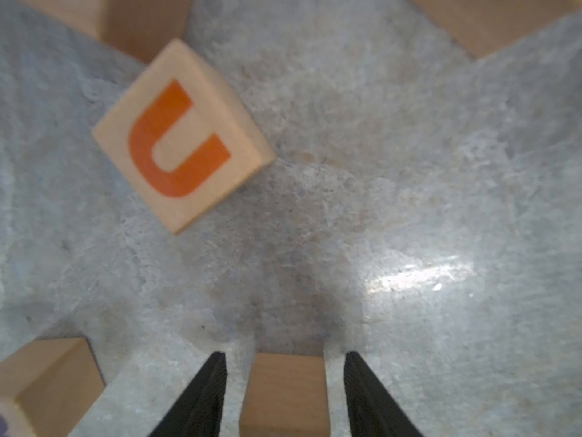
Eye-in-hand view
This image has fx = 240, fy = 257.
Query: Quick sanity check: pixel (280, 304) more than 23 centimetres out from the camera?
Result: No
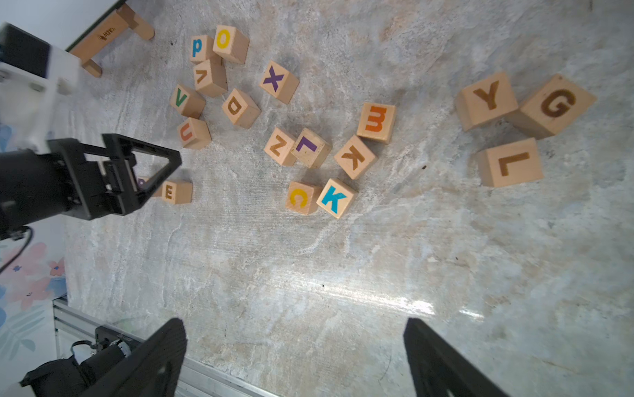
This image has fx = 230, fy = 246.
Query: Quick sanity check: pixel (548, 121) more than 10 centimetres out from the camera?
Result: Yes
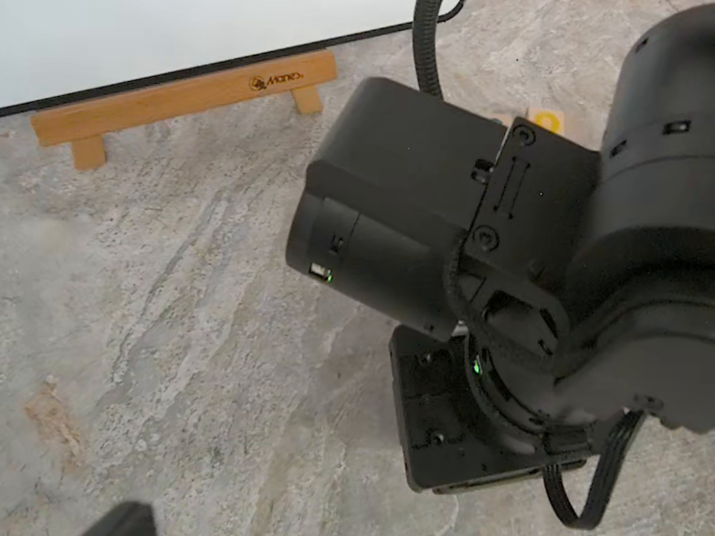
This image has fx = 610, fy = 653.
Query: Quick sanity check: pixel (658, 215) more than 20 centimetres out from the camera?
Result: No
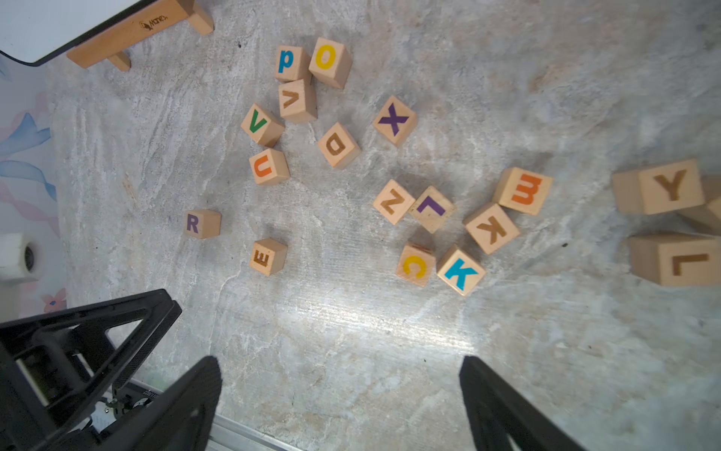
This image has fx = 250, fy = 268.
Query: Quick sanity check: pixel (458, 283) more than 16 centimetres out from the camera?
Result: Yes
